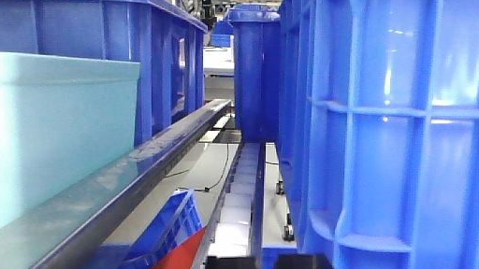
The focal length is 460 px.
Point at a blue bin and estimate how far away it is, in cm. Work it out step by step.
Pixel: (256, 28)
Endpoints: (252, 10), (263, 141)
Apparent size = sqrt((263 - 252)**2 + (141 - 10)**2) = 131 px
Physical size ~ 17.4 cm
Depth = focal length * physical size / apparent size = 460 * 17.4 / 131 = 61.1 cm
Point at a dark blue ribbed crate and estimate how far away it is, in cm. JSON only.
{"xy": [420, 140], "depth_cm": 19.5}
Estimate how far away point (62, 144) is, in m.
0.316
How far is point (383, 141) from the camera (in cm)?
19.9
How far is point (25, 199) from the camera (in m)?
0.279
